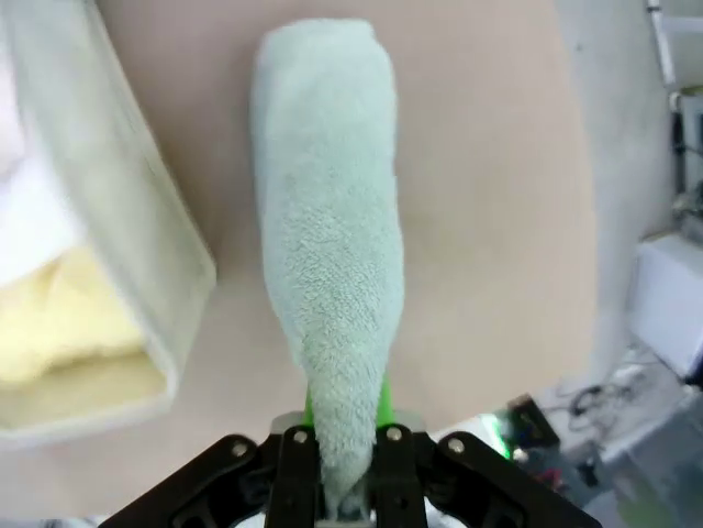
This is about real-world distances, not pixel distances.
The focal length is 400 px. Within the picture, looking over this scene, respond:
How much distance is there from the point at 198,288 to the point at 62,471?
43.0 cm

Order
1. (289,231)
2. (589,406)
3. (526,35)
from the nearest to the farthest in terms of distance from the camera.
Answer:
(289,231) → (526,35) → (589,406)

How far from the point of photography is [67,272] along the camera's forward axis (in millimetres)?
215

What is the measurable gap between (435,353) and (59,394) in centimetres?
34.3

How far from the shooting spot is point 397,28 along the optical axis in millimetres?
250

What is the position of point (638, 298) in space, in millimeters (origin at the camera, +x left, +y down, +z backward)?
(-1433, 128, -1631)

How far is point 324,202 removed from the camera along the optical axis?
147 millimetres

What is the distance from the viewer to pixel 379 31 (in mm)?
250

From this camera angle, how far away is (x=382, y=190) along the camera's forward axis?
15.7 centimetres

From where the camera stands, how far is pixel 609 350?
1.822m

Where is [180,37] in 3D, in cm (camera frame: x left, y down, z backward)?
(12.1, -16.6, -22.9)

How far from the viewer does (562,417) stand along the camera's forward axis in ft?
6.575

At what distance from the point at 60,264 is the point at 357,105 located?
0.214 meters

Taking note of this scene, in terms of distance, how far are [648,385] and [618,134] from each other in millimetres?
1790

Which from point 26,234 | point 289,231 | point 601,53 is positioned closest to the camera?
point 289,231

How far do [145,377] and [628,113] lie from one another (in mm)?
1764

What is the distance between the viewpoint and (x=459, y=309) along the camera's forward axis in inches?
14.65

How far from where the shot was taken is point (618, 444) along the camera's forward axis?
237.0cm

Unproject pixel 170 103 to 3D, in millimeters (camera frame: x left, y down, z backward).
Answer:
(131, -122, -250)

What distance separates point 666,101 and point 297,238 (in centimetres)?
191.2

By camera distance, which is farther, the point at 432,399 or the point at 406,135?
the point at 432,399

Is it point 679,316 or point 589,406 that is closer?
point 679,316

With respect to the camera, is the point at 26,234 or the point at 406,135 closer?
the point at 26,234
